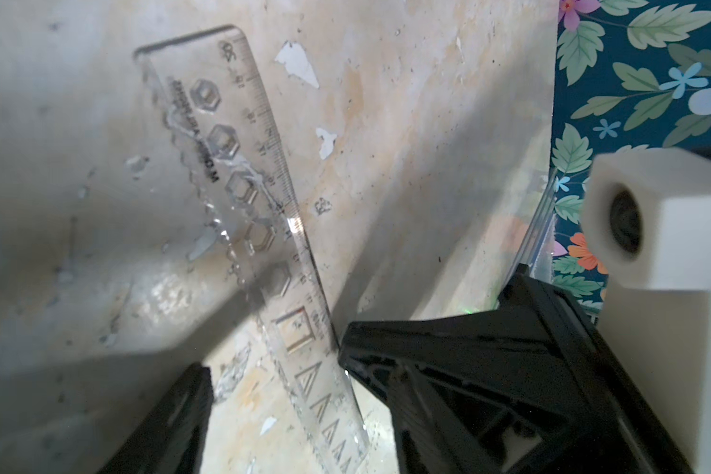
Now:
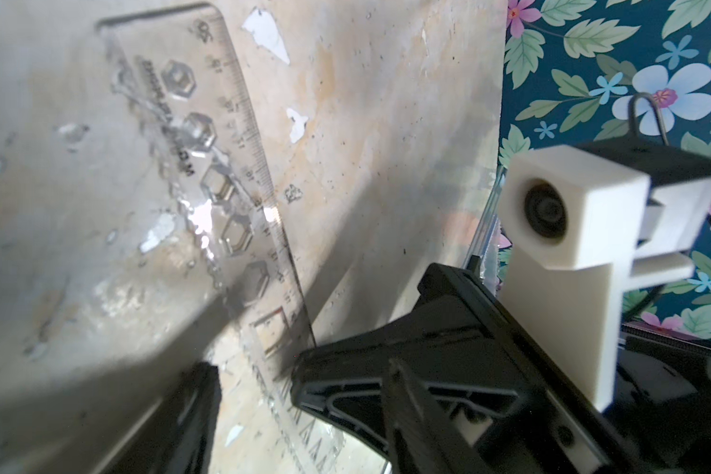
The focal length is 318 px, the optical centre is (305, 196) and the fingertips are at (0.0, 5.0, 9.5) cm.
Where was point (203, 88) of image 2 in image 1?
[227, 102]
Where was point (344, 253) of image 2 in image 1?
[374, 261]
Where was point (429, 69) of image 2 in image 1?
[465, 76]
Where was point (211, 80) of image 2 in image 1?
[234, 95]
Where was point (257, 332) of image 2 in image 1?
[279, 329]
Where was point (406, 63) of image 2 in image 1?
[439, 72]
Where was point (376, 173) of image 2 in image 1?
[407, 183]
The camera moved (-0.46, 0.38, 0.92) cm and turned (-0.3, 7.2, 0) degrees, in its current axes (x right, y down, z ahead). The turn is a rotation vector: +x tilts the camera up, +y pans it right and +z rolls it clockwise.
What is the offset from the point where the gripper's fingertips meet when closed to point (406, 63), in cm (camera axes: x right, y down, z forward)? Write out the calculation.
Match in image 1: (439, 72)
Lens distortion: small, but non-square pixels can throw off triangulation
Estimated depth ~ 17.6 cm
Right of the camera ~ 5.7 cm
Down from the camera ~ -6.9 cm
Offset = (right, down, depth) - fingertips = (5.7, -6.9, 17.6) - (0.0, 5.0, 9.5) = (5.7, -11.9, 8.1) cm
Between the fingers? no
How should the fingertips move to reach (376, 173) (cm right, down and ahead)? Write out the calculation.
Match in image 1: (407, 183)
Lens distortion: small
With the camera's turn undone = (407, 183) rotated by (0.3, -7.2, 0) degrees = (364, 182)
Disparity in x = 364 - 376 = -12 px
Pixels from centre = 364 - 305 = 59 px
Depth = (focal length * move right - pixels from centre * move ahead) / disparity = (318 * (-0.46) - 59 * 0.92) / (-12) = (-146.28 - 54.28) / (-12) = -200.56 / (-12) = 16.7 cm
Right of the camera = (x - centre x) * depth / focal length = (376 - 305) * 16.7 / 318 = 3.7 cm
Down from the camera = (y - centre y) * depth / focal length = (173 - 196) * 16.7 / 318 = -1.2 cm
Offset = (right, down, depth) - fingertips = (3.7, -1.2, 16.7) - (0.0, 5.0, 9.5) = (3.7, -6.2, 7.2) cm
Between the fingers? no
